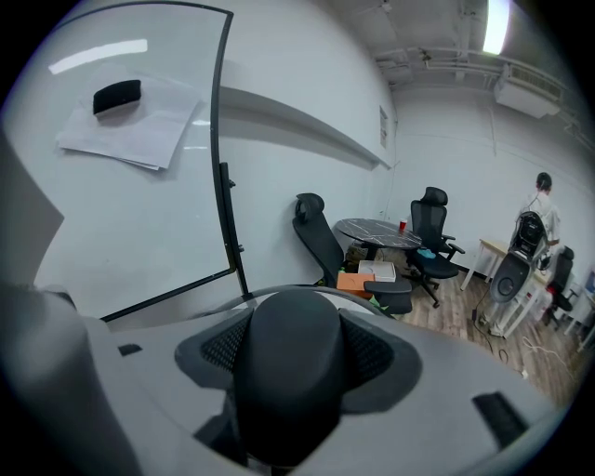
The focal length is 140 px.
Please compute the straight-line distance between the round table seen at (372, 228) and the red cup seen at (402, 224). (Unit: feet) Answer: about 1.1 ft
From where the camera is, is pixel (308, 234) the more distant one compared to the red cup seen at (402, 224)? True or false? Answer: false
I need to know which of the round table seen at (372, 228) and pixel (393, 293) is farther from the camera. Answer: the round table seen at (372, 228)
